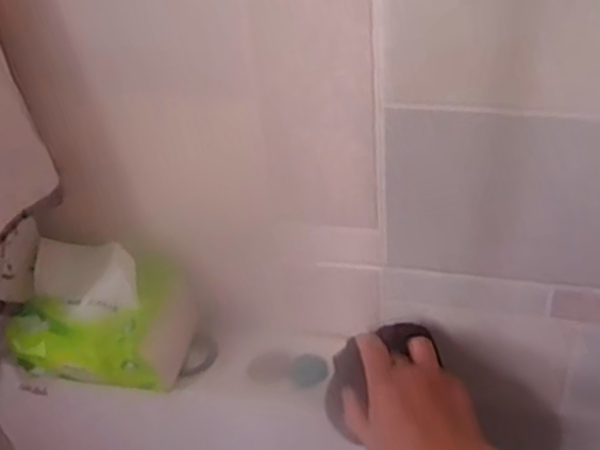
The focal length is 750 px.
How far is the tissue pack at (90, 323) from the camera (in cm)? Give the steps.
Opposite edges: (10, 319), (190, 346)
Real size ≈ 15.4 cm
Size in the image = √((190 − 10)² + (346 − 319)²) = 182 px
Depth = focal length × real size ÷ size in the image = 750 × 15.4 ÷ 182 = 63.5 cm
